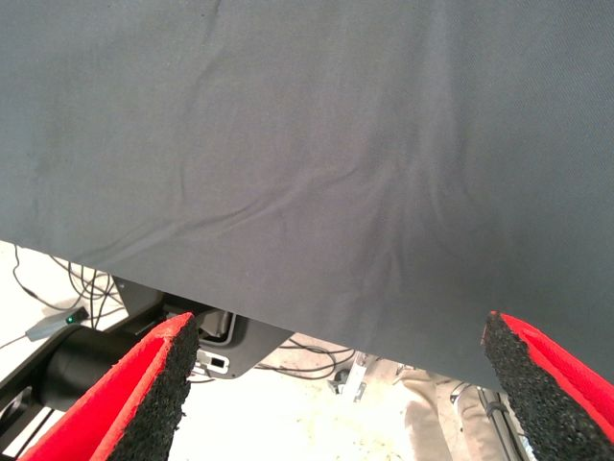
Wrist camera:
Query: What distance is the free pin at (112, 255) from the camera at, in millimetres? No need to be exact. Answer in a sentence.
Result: I can't tell, because I don't see any free pin.
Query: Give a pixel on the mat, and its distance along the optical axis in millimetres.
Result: (307, 144), 249 mm
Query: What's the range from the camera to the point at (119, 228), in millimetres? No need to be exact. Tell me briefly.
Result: Looks like 291 mm.
